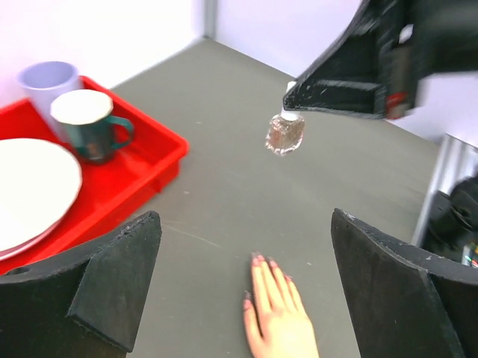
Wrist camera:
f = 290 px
**Question:** Figure out whether the nails lies left or right of the hand.
**Answer:** right

**Question:** Forward gap along the approach axis between gripper tips and the nails?
**Answer:** 11.5 centimetres

